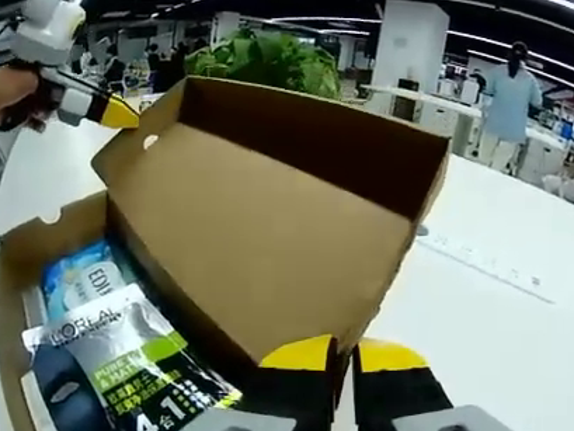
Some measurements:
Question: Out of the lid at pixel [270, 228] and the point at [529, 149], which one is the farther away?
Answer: The point at [529, 149].

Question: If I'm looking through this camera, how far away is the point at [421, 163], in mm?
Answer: 176 mm.

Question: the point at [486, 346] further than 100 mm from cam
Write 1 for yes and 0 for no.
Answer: 1

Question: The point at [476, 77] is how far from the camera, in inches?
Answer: 163.4 in.

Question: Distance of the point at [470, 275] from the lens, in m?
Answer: 0.333 m.

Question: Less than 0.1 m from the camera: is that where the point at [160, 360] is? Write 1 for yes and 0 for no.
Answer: 0

